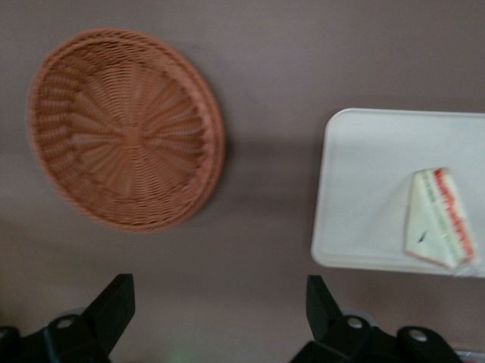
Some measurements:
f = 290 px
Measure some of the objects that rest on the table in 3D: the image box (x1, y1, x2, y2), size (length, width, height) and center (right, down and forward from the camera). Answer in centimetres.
- brown wicker basket: [29, 29, 224, 232], [28.0, 27.9, 5.5], [-16.6, -6.7, 44.6] cm

